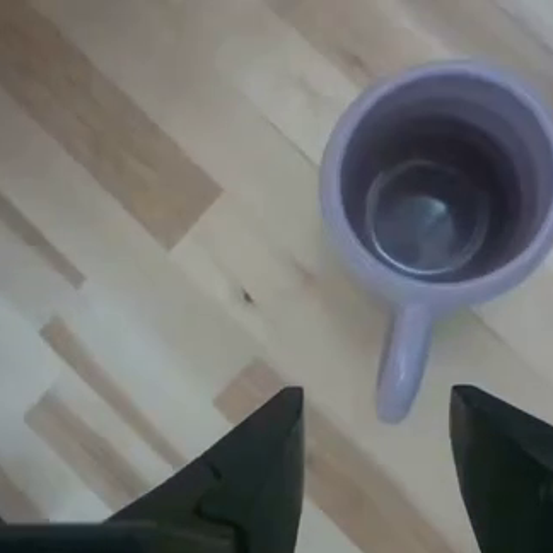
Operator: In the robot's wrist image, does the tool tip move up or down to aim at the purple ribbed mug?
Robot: That's a move up.
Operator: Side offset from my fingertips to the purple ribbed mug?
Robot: 5 centimeters to the right, roughly.
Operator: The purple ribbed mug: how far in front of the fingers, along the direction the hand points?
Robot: 19 centimeters in the pointing direction.
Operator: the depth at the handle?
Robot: Looks like 20 centimeters.
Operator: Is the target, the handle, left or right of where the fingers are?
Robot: I'm going with right.
